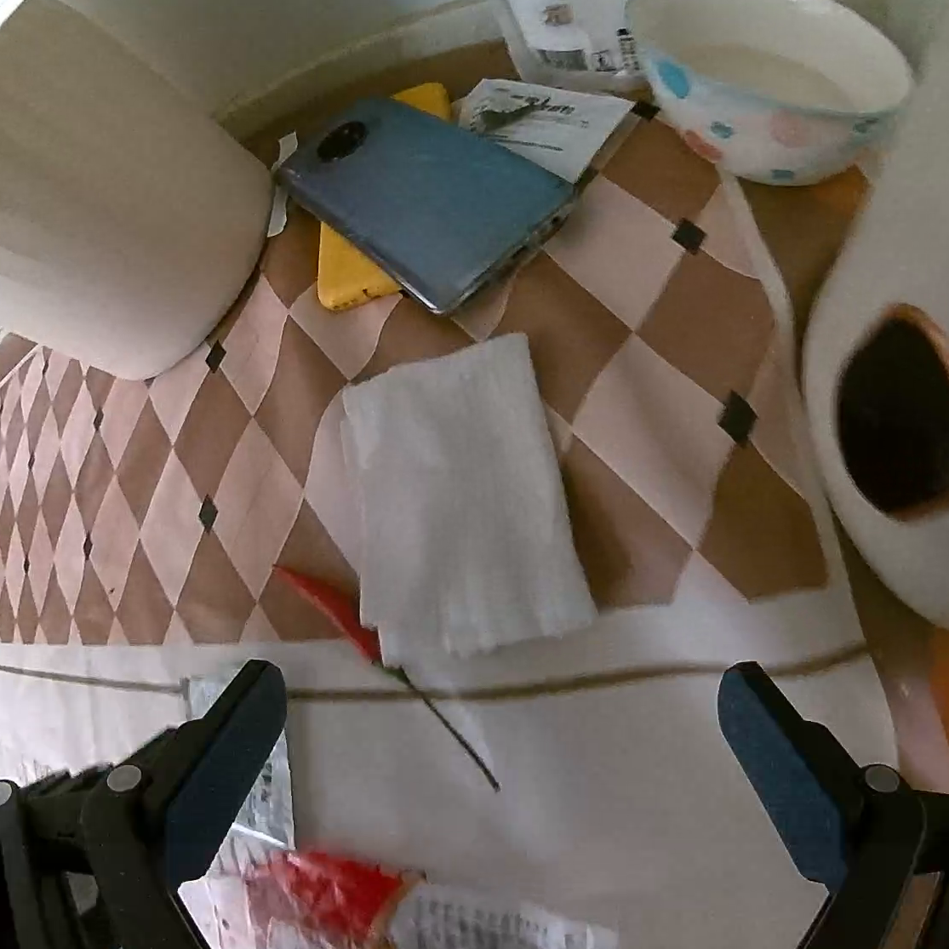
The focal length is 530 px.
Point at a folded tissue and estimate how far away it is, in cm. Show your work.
Position in the image: (454, 483)
Opposite edges: (405, 363), (480, 655)
Apparent size = sqrt((480 - 405)^2 + (655 - 363)^2) = 301 px
Actual size ≈ 10.4 cm
Depth = focal length * actual size / apparent size = 530 * 10.4 / 301 = 18.3 cm
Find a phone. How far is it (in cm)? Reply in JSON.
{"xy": [429, 198], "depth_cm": 18.8}
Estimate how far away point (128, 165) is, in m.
0.14
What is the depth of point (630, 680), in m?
0.16
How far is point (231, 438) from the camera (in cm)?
22.5
